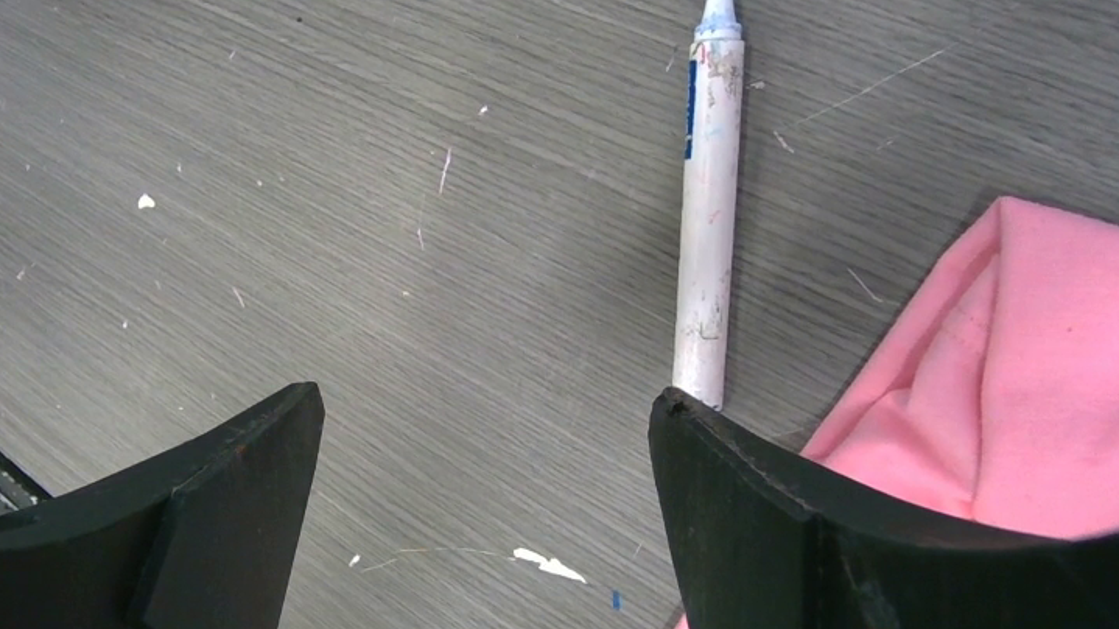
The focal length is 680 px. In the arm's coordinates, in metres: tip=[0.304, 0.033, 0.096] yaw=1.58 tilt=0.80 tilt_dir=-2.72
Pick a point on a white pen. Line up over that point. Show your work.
White pen: at (718, 41)
Going straight down, the gripper lands at: (582, 333)
Gap right in the picture ≈ 0.042 m
Gap up in the picture ≈ 0.088 m
Picture right, in the arm's axes = (cos(yaw), sin(yaw)) = (cos(1.58), sin(1.58)) = (-0.009, 1.000)
Picture up, in the arm's axes = (-sin(yaw), cos(yaw)) = (-1.000, -0.009)
Move = gap right × picture right + gap up × picture up = 0.042 × (-0.009, 1.000) + 0.088 × (-1.000, -0.009) = (-0.088, 0.041) m
New position = tip + move = (0.304, 0.033) + (-0.088, 0.041) = (0.216, 0.074) m
Distance to move = √((-0.088)² + 0.041²) = 0.097 m
Lined up to begin with (within 0.02 m)? 0.097 ≥ 0.02, so no
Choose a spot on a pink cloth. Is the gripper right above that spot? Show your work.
Pink cloth: at (993, 419)
Going straight down, the gripper lands at: (582, 333)
Gap right in the picture ≈ 0.113 m
Gap up in the picture ≈ -0.010 m
Picture right, in the arm's axes = (cos(yaw), sin(yaw)) = (cos(1.58), sin(1.58)) = (-0.009, 1.000)
Picture up, in the arm's axes = (-sin(yaw), cos(yaw)) = (-1.000, -0.009)
Move = gap right × picture right + gap up × picture up = 0.113 × (-0.009, 1.000) + (-0.010) × (-1.000, -0.009) = (0.009, 0.113) m
New position = tip + move = (0.304, 0.033) + (0.009, 0.113) = (0.313, 0.146) m
Distance to move = √(0.009² + 0.113²) = 0.113 m
Lined up (within 0.02 m)? 0.113 ≥ 0.02, so no
